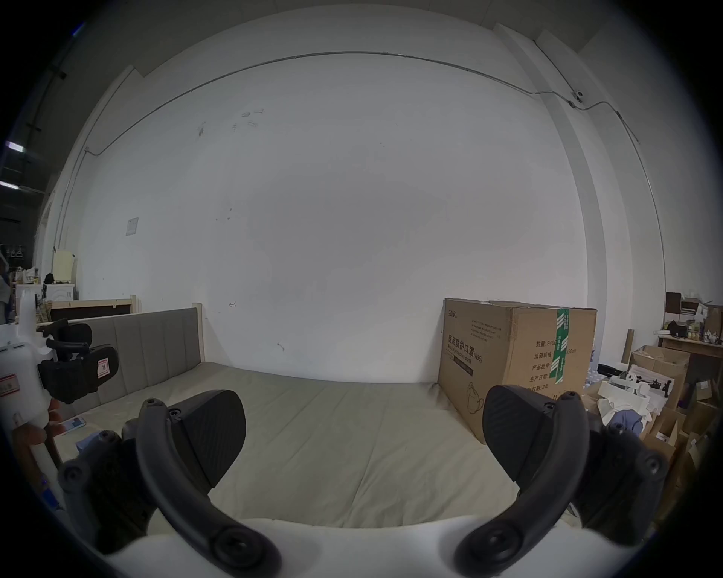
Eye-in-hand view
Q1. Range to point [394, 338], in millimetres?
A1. 1168

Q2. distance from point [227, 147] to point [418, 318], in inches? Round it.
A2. 71

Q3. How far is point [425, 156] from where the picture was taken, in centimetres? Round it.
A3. 115

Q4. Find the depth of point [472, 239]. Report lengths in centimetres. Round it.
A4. 116

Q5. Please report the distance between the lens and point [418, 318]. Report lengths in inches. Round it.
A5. 46

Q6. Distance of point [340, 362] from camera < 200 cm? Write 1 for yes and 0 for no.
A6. 1

